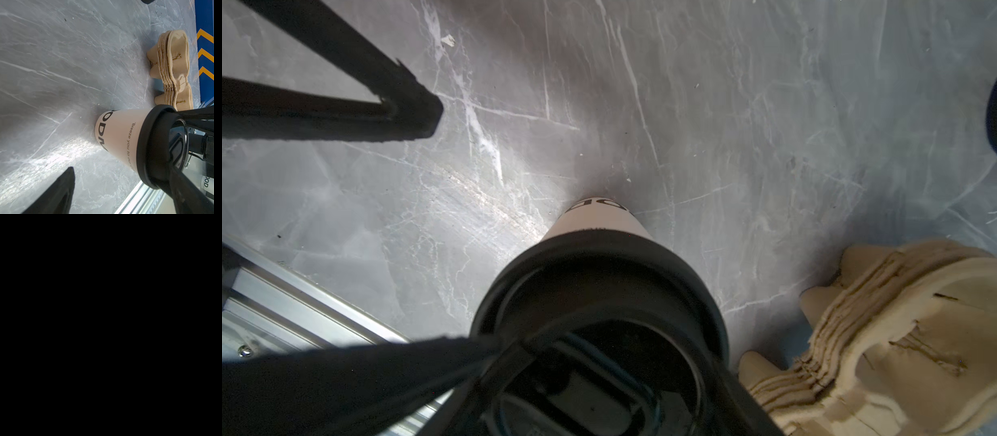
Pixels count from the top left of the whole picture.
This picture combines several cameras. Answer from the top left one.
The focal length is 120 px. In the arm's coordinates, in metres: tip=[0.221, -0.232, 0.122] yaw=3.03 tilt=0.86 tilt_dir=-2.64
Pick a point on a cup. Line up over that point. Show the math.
Cup: at (123, 133)
Where the gripper would land: (71, 141)
Offset right in the picture ≈ 0.029 m
Offset up in the picture ≈ 0.019 m
Picture right, in the arm's axes = (cos(yaw), sin(yaw)) = (cos(3.03), sin(3.03)) = (-0.994, 0.111)
Picture up, in the arm's axes = (-sin(yaw), cos(yaw)) = (-0.111, -0.994)
Move = offset right · picture right + offset up · picture up = 0.029 · (-0.994, 0.111) + 0.019 · (-0.111, -0.994) = (-0.031, -0.016) m
New position = tip + move = (0.221, -0.232) + (-0.031, -0.016) = (0.190, -0.248) m
Distance to move = √((-0.031)² + (-0.016)²) = 0.035 m
Lined up to begin with (within 0.02 m)? 0.035 ≥ 0.02, so no
